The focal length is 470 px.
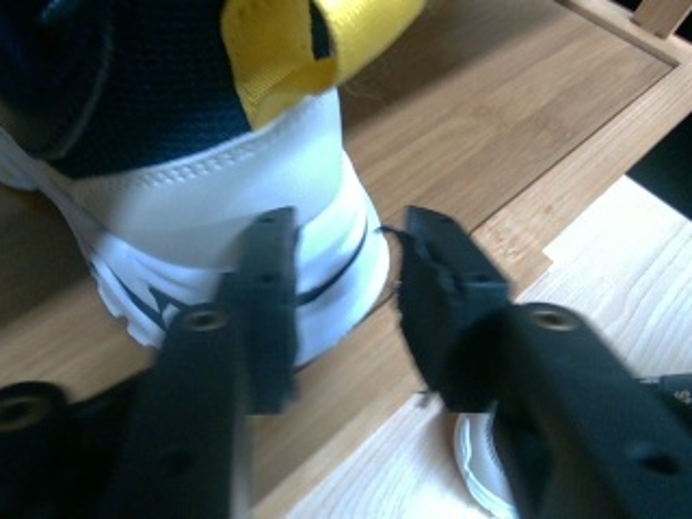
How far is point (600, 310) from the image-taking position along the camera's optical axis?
1.285 ft

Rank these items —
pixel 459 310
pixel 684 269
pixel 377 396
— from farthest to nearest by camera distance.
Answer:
pixel 684 269
pixel 377 396
pixel 459 310

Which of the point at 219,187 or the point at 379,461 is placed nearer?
the point at 219,187

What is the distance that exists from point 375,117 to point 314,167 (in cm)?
9.4

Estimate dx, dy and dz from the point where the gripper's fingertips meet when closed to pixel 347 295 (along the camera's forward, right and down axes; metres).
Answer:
(0.018, -0.003, 0.008)

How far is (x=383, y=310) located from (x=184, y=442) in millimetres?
98

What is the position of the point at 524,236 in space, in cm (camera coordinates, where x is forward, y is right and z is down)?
(17.2, 6.3, -0.8)

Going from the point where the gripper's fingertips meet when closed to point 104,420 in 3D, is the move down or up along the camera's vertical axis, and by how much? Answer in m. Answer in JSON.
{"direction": "down", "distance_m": 0.022}

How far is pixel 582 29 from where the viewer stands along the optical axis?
25.6 centimetres

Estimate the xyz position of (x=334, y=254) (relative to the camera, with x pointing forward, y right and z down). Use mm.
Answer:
(126, -3, -1)

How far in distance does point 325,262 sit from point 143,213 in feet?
0.16

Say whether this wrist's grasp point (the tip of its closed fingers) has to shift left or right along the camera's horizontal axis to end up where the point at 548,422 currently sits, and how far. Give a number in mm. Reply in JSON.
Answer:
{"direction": "right", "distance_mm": 24}

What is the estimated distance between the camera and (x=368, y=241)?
0.14 metres

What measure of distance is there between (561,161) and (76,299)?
0.621 feet

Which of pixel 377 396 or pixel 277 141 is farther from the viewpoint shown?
pixel 377 396

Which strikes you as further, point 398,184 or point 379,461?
point 379,461

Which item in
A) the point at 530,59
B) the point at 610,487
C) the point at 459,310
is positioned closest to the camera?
the point at 610,487

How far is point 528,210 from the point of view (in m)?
0.18

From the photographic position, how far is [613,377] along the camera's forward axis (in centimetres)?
6.6

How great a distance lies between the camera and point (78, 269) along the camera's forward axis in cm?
15.2

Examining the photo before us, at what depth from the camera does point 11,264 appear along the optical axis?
149 millimetres

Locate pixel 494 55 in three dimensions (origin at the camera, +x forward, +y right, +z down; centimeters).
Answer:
(23.5, 7.2, -10.1)

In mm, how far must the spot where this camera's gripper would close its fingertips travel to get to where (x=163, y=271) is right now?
55

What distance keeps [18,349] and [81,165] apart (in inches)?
2.54

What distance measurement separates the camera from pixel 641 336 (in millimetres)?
384

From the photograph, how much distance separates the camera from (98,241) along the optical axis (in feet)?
0.42
